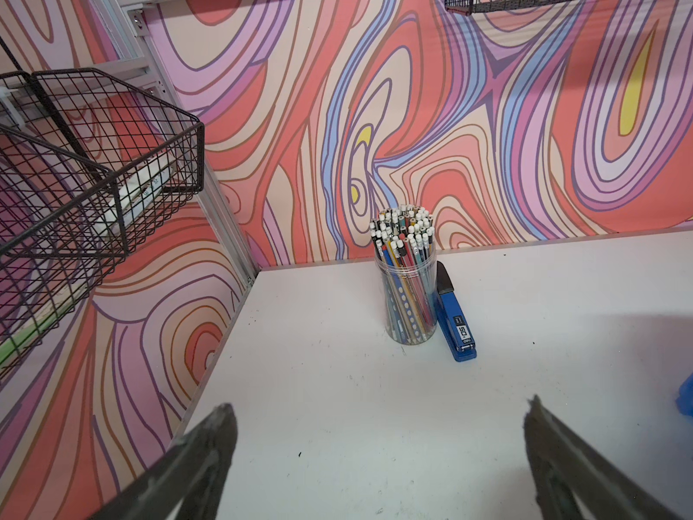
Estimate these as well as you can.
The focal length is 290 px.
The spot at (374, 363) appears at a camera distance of forty-four centimetres.
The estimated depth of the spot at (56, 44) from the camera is thirty-five centimetres.
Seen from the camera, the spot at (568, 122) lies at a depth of forty-five centimetres.
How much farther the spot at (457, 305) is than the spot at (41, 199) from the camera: eleven centimetres.
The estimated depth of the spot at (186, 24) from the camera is forty-four centimetres.
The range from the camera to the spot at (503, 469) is thirty-one centimetres.
